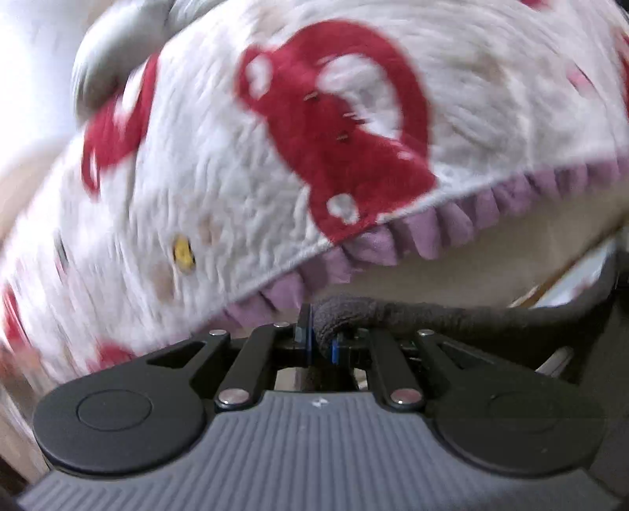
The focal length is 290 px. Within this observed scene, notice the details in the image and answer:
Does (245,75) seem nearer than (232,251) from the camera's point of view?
Yes

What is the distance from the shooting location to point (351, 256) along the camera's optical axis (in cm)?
35.0

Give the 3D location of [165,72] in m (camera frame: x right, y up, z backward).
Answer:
(-0.208, 0.236, -0.310)

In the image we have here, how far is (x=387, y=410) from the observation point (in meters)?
0.058

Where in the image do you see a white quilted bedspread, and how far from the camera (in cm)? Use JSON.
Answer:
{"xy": [220, 165], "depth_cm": 32.4}

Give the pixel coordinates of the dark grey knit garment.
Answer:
[354,318]

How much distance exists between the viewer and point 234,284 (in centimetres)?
37.0

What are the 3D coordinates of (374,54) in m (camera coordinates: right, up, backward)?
(0.060, 0.210, -0.271)

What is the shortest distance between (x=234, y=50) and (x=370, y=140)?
0.200 meters

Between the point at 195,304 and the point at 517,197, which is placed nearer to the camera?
the point at 517,197

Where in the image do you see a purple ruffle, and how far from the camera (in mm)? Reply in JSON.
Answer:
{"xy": [393, 239], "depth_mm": 316}

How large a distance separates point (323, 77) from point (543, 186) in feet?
1.019

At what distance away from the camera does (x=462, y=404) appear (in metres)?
0.054

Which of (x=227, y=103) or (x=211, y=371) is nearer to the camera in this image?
(x=211, y=371)

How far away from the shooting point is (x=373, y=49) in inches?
10.61

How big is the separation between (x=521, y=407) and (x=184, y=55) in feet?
1.465

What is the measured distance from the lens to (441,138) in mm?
294

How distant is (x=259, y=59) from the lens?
28.8 centimetres

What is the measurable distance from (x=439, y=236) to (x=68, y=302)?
63.8 centimetres

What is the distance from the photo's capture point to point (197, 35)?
11.65 inches
